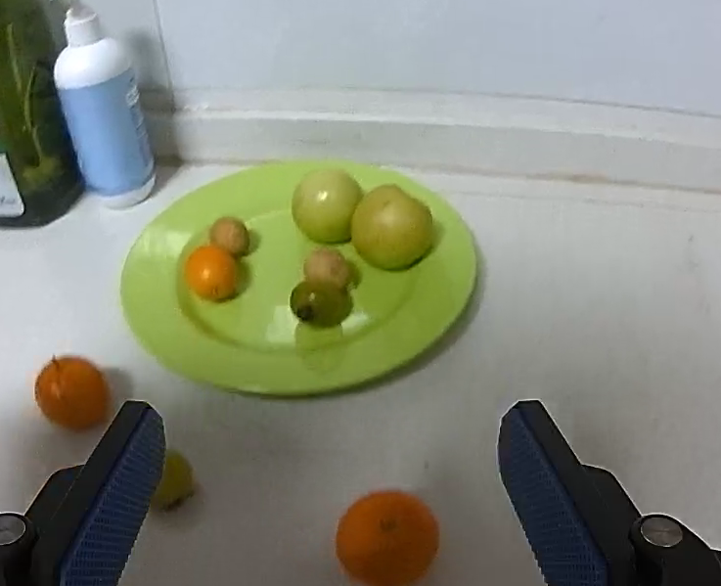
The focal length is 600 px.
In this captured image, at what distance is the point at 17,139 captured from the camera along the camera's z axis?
0.39 meters

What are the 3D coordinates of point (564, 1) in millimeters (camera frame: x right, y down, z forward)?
(152, -209, 385)

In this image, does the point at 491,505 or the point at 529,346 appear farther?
the point at 529,346

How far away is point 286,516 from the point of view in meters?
0.26

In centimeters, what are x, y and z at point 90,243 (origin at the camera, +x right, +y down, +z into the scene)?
(-20.5, -3.6, 42.5)

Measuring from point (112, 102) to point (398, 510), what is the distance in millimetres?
341

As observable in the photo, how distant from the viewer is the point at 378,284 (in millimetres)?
372

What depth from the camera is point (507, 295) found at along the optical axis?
1.212ft

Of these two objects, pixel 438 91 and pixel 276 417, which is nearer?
pixel 276 417

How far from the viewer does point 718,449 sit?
0.27 metres

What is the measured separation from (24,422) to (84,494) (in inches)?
10.34

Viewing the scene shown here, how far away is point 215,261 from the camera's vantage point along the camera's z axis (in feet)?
1.16

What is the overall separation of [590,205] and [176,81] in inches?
14.01

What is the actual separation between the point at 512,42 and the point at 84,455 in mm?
398

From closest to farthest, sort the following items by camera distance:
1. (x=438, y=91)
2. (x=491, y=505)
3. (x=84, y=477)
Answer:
(x=84, y=477)
(x=491, y=505)
(x=438, y=91)

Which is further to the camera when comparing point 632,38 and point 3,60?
point 632,38

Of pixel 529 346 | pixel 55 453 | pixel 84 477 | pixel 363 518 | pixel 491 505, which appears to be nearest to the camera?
pixel 84 477

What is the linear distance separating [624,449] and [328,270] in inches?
7.59

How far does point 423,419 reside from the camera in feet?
1.00

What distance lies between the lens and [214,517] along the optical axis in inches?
10.36

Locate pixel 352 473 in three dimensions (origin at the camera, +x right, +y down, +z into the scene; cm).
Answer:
(-0.3, 8.7, 28.1)

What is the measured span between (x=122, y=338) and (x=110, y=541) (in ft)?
0.93

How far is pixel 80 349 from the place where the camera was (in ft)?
1.13
